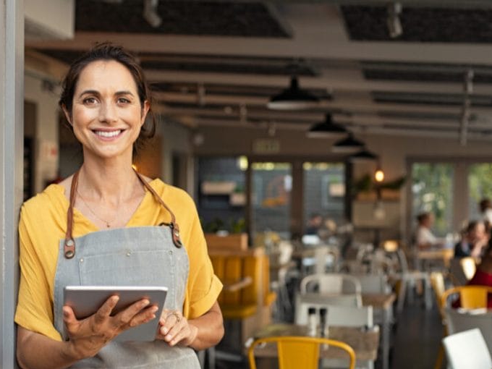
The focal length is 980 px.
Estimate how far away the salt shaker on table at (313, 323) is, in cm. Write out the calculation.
Opposite edges: (313, 307), (312, 336)
Real size: about 17.3 cm
Size in pixels = sqrt((313 - 312)^2 + (336 - 307)^2) = 29 px
Distance = focal length * real size / size in pixels = 980 * 17.3 / 29 = 584.6 cm
